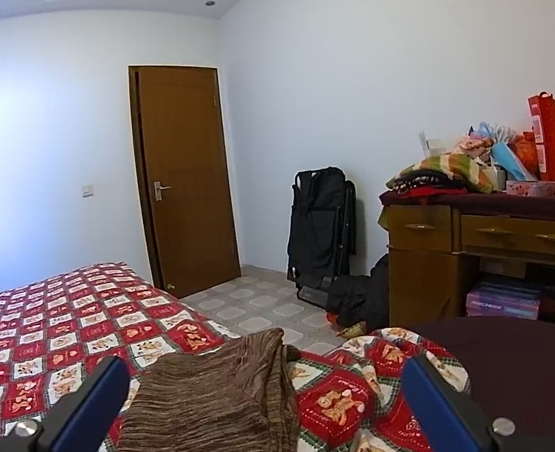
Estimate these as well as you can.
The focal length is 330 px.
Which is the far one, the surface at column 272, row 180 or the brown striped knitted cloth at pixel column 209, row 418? The surface at column 272, row 180
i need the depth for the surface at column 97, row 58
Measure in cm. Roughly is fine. Around 193 cm
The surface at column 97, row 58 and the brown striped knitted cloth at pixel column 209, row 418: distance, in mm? Around 2540 mm
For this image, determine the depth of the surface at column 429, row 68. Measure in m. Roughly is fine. Around 1.27 m
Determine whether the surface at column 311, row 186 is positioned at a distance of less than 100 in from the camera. Yes
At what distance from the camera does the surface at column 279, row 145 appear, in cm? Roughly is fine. Around 217 cm
